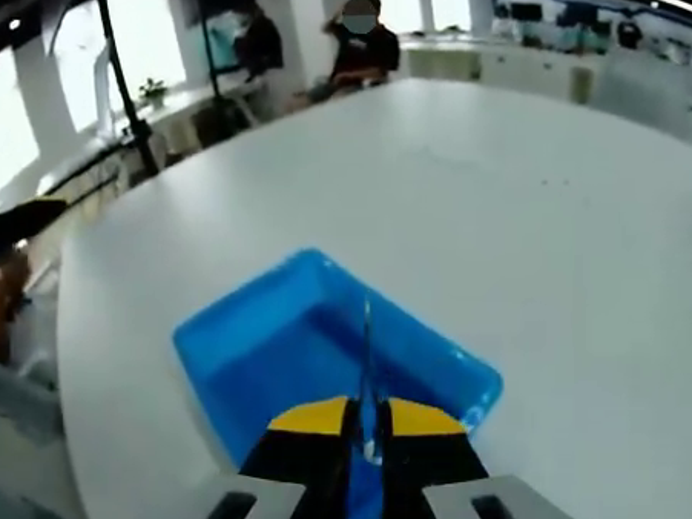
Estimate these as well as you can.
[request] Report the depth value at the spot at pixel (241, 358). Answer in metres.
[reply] 0.233 m
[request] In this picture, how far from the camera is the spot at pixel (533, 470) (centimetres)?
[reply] 13.5 cm
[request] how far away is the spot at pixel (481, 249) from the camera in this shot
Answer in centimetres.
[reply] 29.0 cm
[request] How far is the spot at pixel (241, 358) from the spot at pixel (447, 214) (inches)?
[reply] 10.0 in
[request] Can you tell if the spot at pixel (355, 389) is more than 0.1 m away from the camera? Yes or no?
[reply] yes
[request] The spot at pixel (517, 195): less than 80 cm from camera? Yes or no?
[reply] yes
